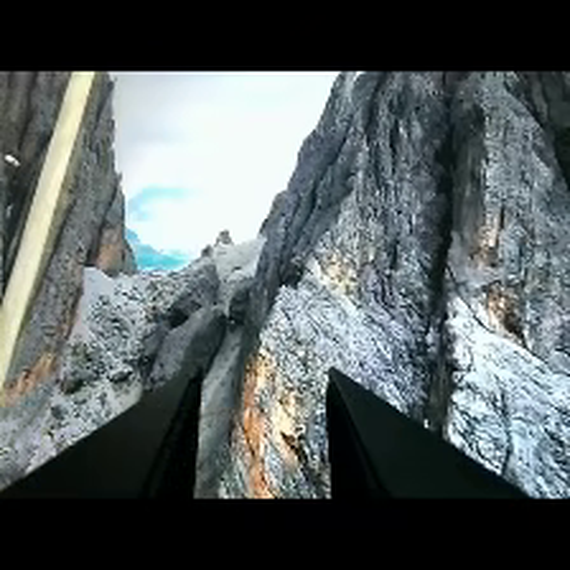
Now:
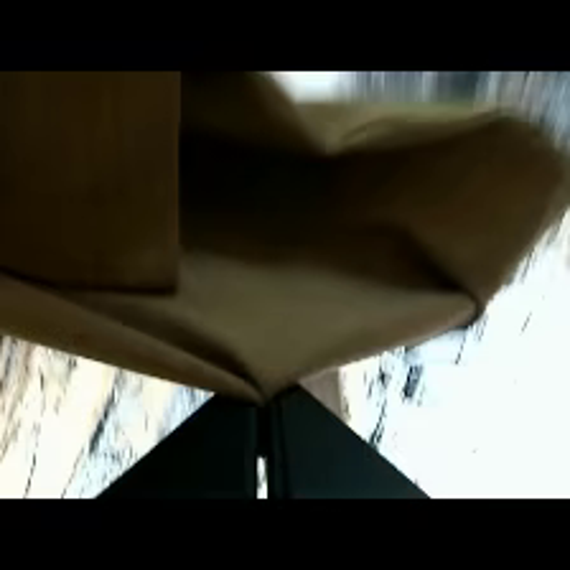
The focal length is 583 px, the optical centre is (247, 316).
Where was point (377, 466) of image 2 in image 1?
on the gripper
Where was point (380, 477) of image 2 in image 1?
on the gripper
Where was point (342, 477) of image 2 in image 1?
on the gripper
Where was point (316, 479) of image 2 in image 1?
on the gripper
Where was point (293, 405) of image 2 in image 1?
on the gripper
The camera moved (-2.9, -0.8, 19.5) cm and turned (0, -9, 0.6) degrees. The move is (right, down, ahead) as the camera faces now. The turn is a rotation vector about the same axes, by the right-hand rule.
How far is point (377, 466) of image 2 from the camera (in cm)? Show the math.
In image 1: it moves with the camera, so can't triangulate
Depth by eye ≈ 11.0 cm
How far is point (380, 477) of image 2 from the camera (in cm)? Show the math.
In image 1: it moves with the camera, so can't triangulate
Depth by eye ≈ 10.5 cm
